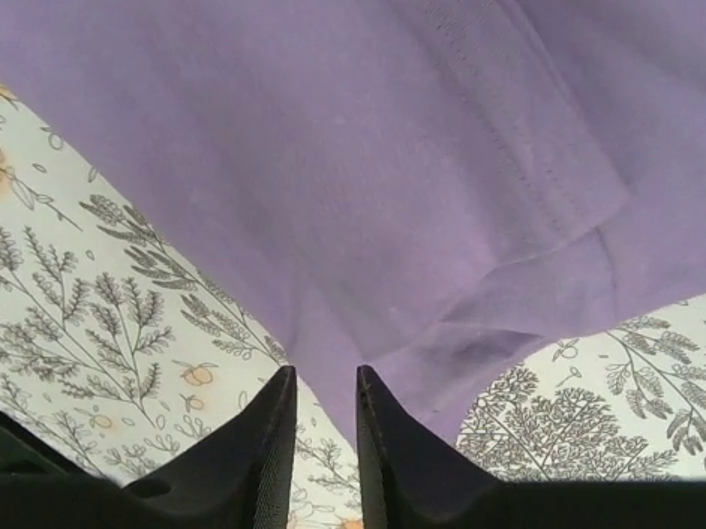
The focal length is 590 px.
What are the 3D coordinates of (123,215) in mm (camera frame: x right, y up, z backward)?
(-80, 17, -204)

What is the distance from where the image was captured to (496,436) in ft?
0.816

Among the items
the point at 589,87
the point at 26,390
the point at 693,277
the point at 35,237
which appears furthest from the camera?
the point at 26,390

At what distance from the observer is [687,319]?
0.665 ft

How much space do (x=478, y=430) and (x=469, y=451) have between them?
15 millimetres

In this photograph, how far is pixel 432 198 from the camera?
0.574 feet

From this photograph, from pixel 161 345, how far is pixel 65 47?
0.119 m

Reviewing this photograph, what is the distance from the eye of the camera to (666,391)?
22.3 centimetres

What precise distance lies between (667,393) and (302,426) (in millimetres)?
149

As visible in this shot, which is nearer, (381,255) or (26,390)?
(381,255)

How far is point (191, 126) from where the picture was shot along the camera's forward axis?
7.13 inches

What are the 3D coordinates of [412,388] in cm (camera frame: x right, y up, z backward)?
(2.3, -4.8, -22.5)

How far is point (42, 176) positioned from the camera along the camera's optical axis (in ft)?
0.650

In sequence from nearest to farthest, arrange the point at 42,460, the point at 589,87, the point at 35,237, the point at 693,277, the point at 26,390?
1. the point at 589,87
2. the point at 693,277
3. the point at 35,237
4. the point at 26,390
5. the point at 42,460

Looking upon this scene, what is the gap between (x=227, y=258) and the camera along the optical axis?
209 mm

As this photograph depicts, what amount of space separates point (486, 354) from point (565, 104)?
0.091 metres

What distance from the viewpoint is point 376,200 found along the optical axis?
0.588 ft

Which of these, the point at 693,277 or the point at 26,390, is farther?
the point at 26,390

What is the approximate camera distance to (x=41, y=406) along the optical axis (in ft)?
0.903

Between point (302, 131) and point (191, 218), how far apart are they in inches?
2.17

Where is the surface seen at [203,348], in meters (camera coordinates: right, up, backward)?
(-0.062, -0.035, -0.238)

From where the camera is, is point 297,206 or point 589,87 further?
point 297,206

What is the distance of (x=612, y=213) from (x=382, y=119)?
0.068 metres
